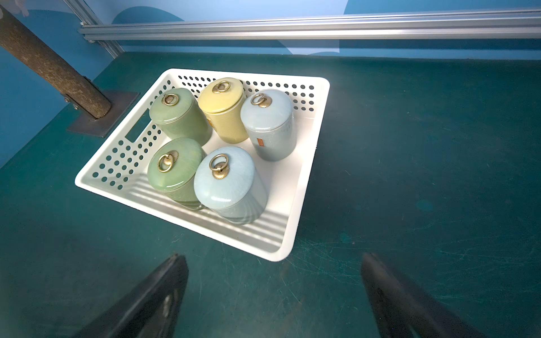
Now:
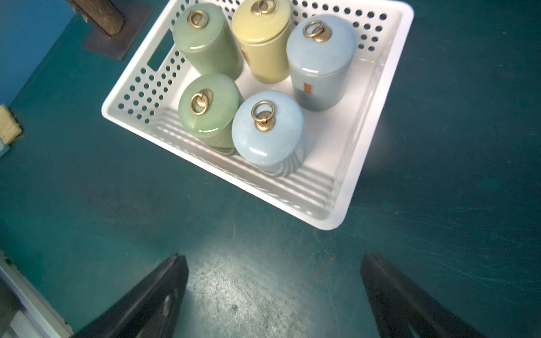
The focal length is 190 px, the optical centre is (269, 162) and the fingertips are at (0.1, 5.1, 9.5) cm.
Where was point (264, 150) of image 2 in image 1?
[221, 195]
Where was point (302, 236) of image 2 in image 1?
[270, 283]
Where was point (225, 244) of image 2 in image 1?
[191, 306]
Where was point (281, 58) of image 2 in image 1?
[240, 122]
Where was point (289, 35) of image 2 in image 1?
[242, 105]
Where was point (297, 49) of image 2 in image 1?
[248, 114]
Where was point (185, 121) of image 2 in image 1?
[152, 179]
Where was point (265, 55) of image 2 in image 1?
[227, 121]
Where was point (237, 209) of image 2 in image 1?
[205, 264]
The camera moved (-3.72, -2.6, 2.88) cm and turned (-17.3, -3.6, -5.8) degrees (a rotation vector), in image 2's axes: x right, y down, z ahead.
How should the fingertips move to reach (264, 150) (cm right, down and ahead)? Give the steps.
Match in image 1: (221, 195)
Lens distortion: small
Without the rotation = (221, 195) rotated by (17.3, 3.6, 5.8) degrees = (234, 133)
Shift in x = 234 - 264 = -30 px
Pixels from centre = 234 - 269 = -35 px
Depth = (focal length · move right - pixels from centre · move ahead) / shift = (190 · (-3.72) - (-35) · 2.88) / (-30) = (-706.8 - (-100.8)) / (-30) = -606 / (-30) = 20.2 cm
Right of the camera = (x - centre x) · depth / focal length = (264 - 269) · 20.2 / 190 = -0.5 cm
Down from the camera = (y - centre y) · depth / focal length = (150 - 162) · 20.2 / 190 = -1.3 cm
Offset = (right, down, depth) - fingertips = (-0.5, -1.3, 20.2) - (0.1, 5.1, 9.5) = (-0.6, -6.4, 10.7) cm
Would the fingertips close on that exact spot? no
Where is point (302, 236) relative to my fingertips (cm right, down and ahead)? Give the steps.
Match in image 1: (270, 283)
Lens distortion: small
Without the rotation = (270, 283) rotated by (17.3, 3.6, 5.8) degrees = (273, 214)
Shift in x = 273 - 302 = -29 px
Pixels from centre = 273 - 269 = 4 px
Depth = (focal length · move right - pixels from centre · move ahead) / shift = (190 · (-3.72) - 4 · 2.88) / (-29) = (-706.8 - 11.52) / (-29) = -718.32 / (-29) = 24.8 cm
Right of the camera ≈ 4.3 cm
Down from the camera ≈ 9.1 cm
Offset = (right, down, depth) - fingertips = (4.3, 9.1, 24.8) - (0.1, 5.1, 9.5) = (4.2, 4.0, 15.3) cm
Would the fingertips close on that exact spot? no
